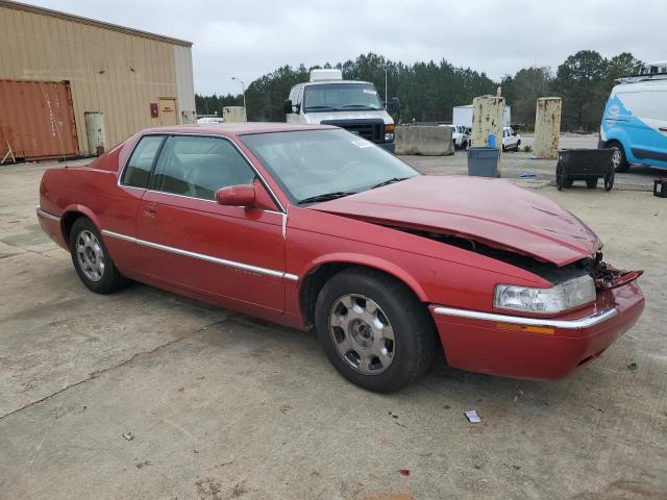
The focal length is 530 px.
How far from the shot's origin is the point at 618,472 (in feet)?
7.79

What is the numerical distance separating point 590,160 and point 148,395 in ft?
31.0

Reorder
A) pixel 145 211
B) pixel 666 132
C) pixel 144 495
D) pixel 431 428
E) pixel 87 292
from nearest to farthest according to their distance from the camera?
pixel 144 495 → pixel 431 428 → pixel 145 211 → pixel 87 292 → pixel 666 132

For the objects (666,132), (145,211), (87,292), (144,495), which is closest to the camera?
(144,495)

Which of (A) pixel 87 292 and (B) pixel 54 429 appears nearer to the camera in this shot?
(B) pixel 54 429

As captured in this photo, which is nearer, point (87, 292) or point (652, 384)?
point (652, 384)

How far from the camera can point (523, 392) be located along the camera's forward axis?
3074 millimetres

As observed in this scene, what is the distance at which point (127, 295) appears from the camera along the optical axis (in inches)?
189

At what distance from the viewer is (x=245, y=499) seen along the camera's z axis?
2.27 metres

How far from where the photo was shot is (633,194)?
9.66m

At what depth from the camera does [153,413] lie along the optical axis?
293 centimetres

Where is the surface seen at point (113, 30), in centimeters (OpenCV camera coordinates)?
(-852, -848, 2058)

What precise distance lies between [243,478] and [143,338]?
1830 mm

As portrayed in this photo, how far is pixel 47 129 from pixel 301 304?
717 inches

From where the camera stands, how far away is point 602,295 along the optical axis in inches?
112

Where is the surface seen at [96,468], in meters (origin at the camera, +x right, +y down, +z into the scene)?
(-1.11, 1.02, 2.50)

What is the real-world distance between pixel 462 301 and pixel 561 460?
85 cm

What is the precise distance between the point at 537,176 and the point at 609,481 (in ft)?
36.7

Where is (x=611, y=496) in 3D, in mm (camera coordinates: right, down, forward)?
(1164, 1033, 2232)

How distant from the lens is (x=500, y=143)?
530 inches

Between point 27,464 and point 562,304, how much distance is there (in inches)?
105

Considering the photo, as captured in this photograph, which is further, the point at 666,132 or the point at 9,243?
the point at 666,132

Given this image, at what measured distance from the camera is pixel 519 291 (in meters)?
2.54
